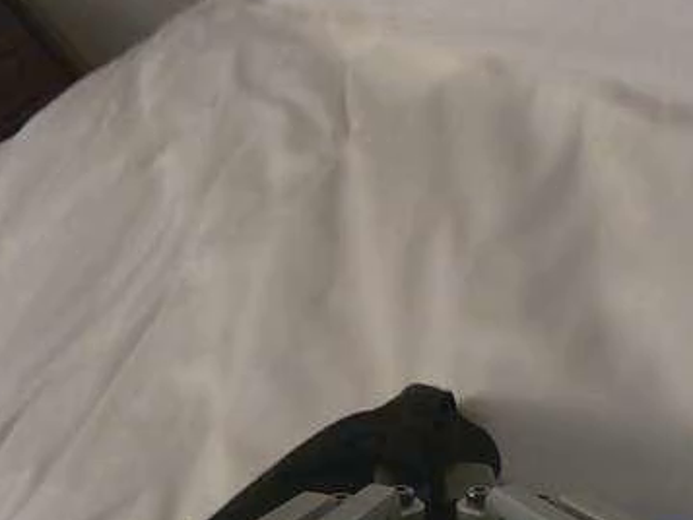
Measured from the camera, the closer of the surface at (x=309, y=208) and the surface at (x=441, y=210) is the surface at (x=441, y=210).
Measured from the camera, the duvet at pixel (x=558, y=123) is 46.7cm away.
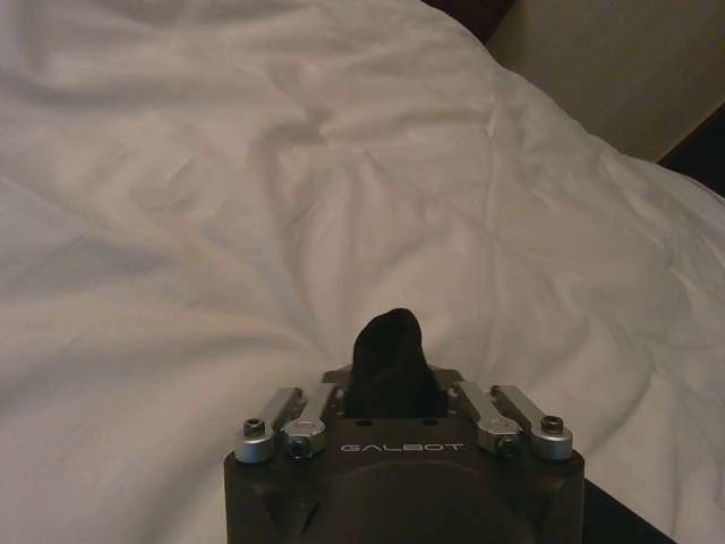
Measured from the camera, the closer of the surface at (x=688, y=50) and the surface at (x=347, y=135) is the surface at (x=347, y=135).
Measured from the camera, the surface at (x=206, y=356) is 18.0cm away.
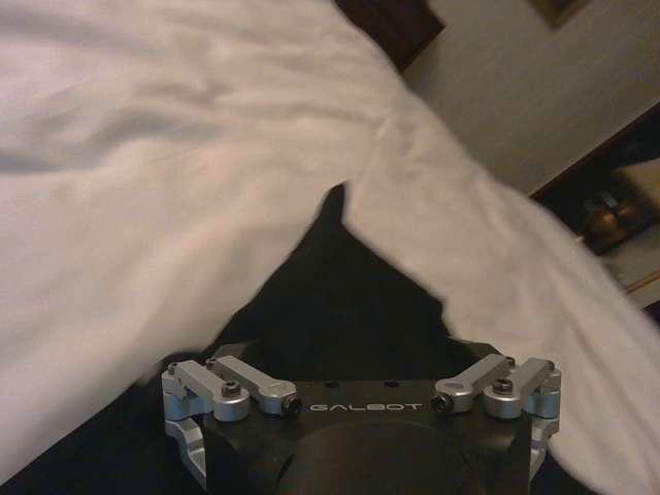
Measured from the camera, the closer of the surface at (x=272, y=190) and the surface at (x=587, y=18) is the surface at (x=272, y=190).
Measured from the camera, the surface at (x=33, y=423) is 14.7cm away.
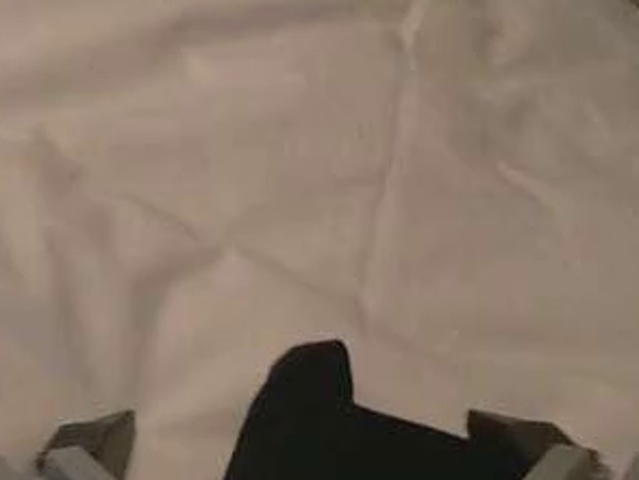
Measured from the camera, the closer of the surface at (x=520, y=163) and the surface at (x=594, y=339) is the surface at (x=594, y=339).
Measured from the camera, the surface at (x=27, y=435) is 18.5cm away.
